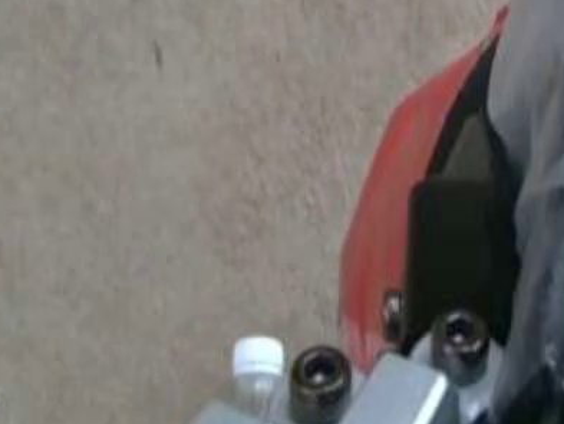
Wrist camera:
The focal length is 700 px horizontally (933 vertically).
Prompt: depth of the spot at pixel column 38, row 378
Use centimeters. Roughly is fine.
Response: Maybe 46 cm.

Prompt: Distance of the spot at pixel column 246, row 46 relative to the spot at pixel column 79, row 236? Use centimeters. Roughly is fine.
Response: About 16 cm.

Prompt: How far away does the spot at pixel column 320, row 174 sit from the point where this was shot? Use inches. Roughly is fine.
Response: 21 in or so.

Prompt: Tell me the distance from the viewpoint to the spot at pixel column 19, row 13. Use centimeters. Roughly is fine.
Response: About 50 cm.

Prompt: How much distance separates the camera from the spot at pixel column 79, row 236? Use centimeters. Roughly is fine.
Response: The spot at pixel column 79, row 236 sits about 48 cm away.

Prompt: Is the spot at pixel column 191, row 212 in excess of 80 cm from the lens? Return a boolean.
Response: False

